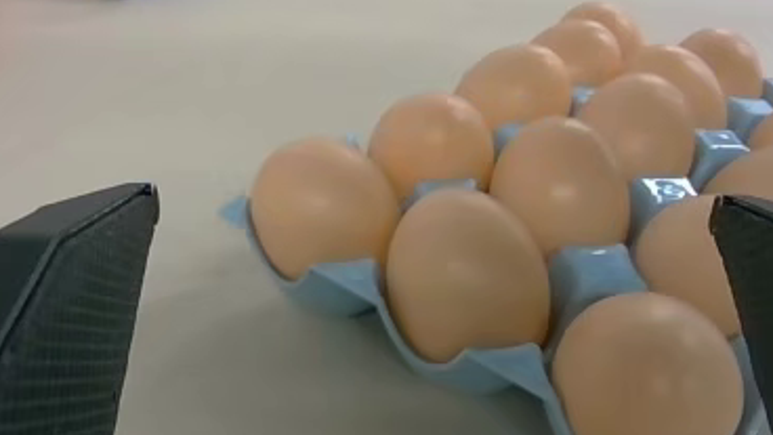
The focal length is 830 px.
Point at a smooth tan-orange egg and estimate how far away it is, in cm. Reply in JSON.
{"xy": [322, 202], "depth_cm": 20.0}
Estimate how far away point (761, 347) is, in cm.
9.2
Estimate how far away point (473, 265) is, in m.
0.18
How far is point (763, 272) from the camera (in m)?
0.09
